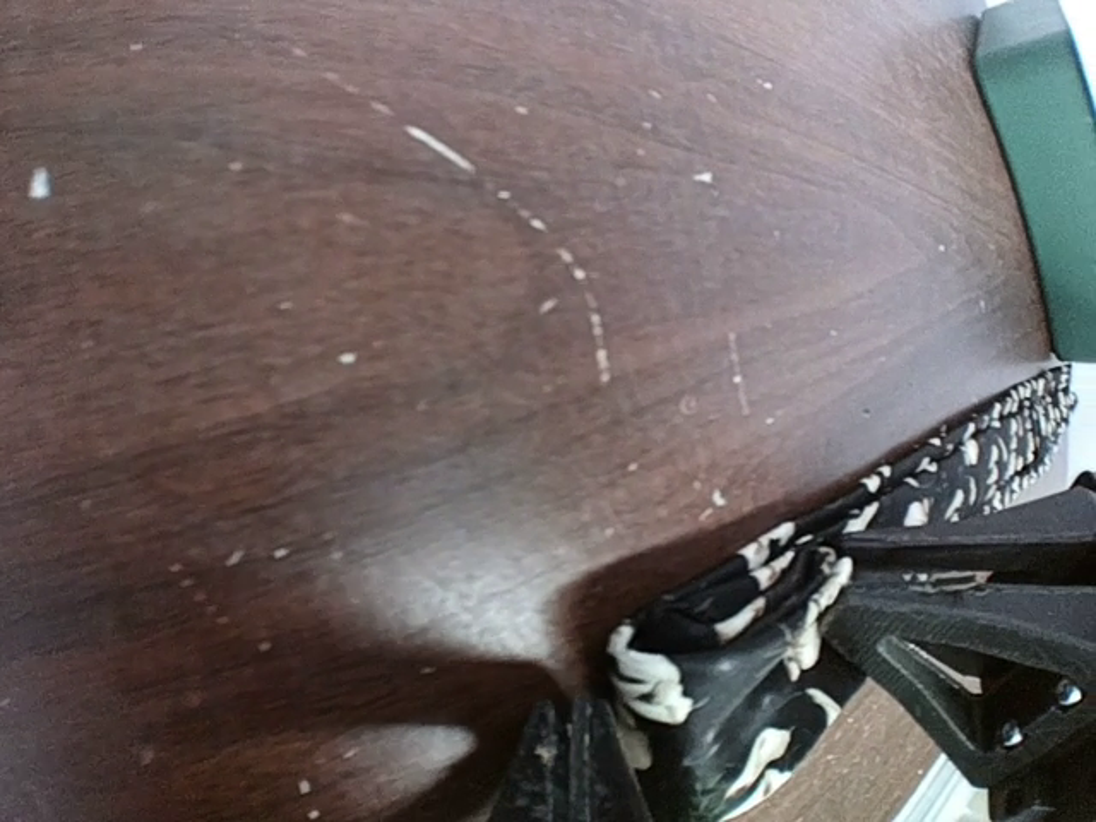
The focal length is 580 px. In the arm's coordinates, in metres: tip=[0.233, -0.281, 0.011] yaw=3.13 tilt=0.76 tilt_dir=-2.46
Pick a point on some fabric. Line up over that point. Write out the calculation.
Fabric: pixel (728, 680)
Going straight down, the gripper lands at: (557, 714)
Offset right in the image: about 0.021 m
Offset up in the image: about 0.008 m
Image right, in the arm's axes = (cos(yaw), sin(yaw)) = (cos(3.13), sin(3.13)) = (-1.000, 0.012)
Image up, in the arm's axes = (-sin(yaw), cos(yaw)) = (-0.012, -1.000)
Move = offset right * image right + offset up * image up = 0.021 * (-1.000, 0.012) + 0.008 * (-0.012, -1.000) = (-0.021, -0.008) m
Goal = tip + move = (0.233, -0.281) + (-0.021, -0.008) = (0.212, -0.289) m
Distance to move = sqrt((-0.021)^2 + (-0.008)^2) = 0.022 m
Lined up already (within 0.02 m)? 0.022 >= 0.02, so no
